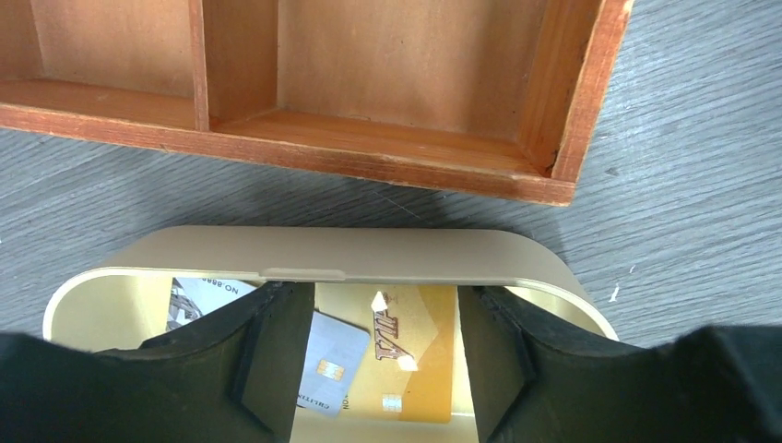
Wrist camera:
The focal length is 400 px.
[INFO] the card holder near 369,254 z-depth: 13 cm.
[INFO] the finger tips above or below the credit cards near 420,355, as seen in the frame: Above.
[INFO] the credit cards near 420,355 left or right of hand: Right.
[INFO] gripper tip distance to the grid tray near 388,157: 7 cm.
